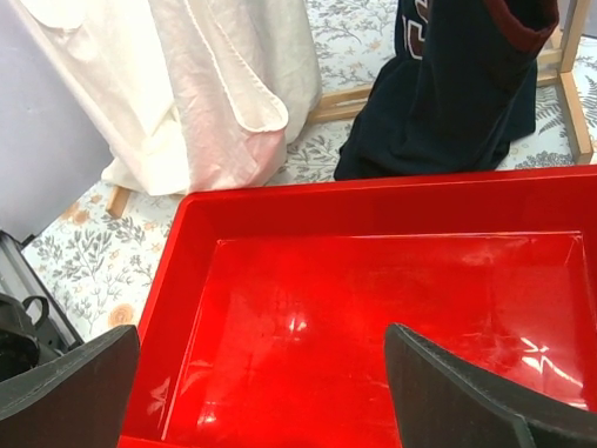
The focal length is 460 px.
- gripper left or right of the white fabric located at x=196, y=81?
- Right
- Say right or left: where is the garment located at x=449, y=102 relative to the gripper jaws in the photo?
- Right
